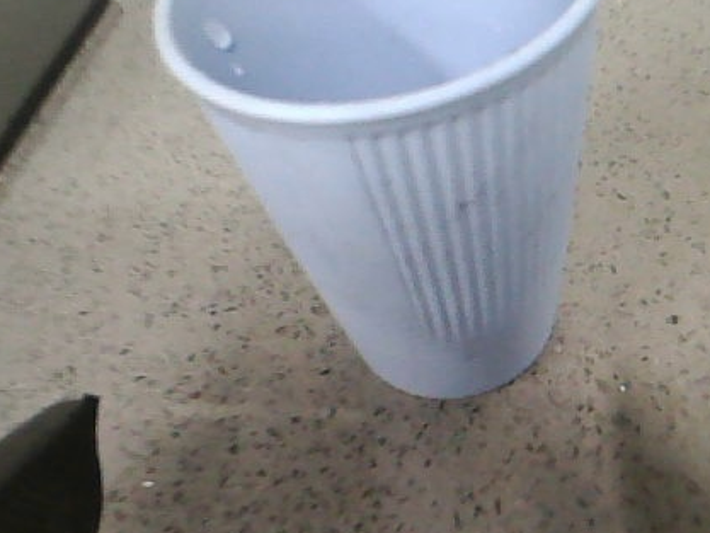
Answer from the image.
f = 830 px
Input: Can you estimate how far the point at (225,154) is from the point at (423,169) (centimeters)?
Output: 17 cm
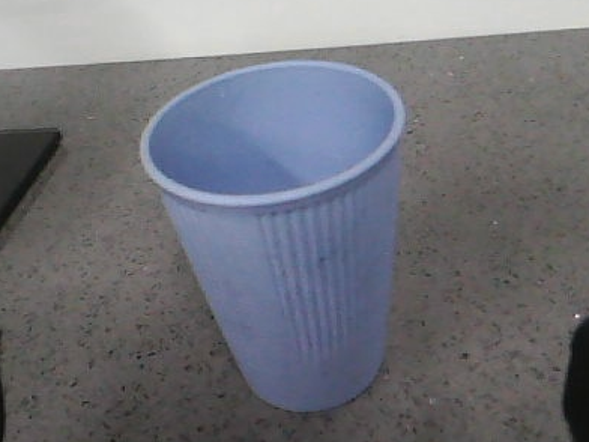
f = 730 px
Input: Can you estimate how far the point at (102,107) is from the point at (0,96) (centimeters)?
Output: 9 cm
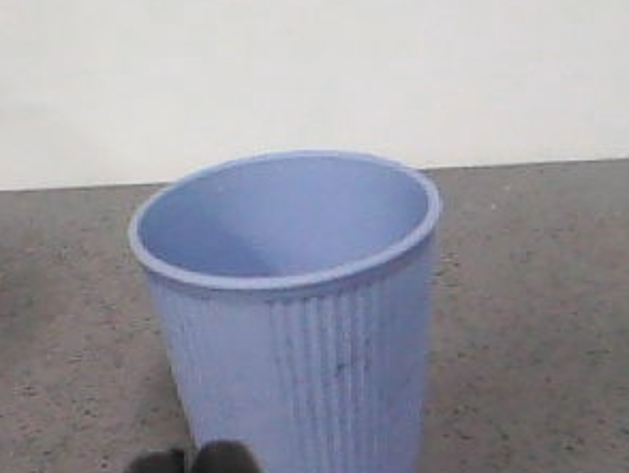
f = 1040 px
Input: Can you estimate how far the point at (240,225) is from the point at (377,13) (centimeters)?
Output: 27 cm
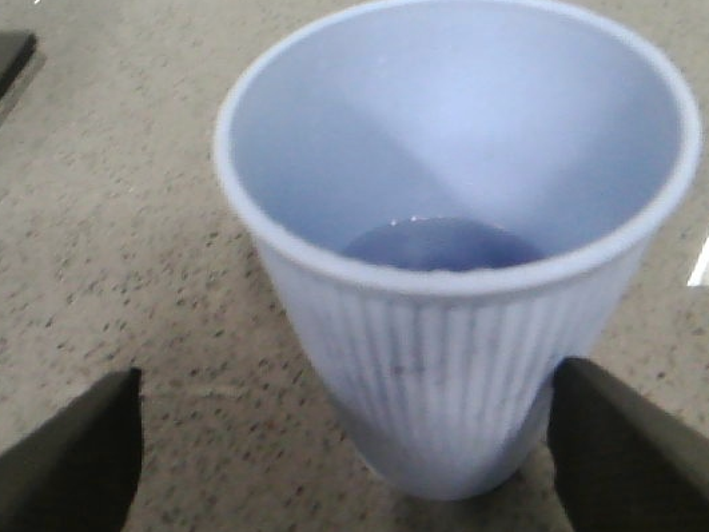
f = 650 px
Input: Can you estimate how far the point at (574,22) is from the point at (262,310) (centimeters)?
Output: 14 cm
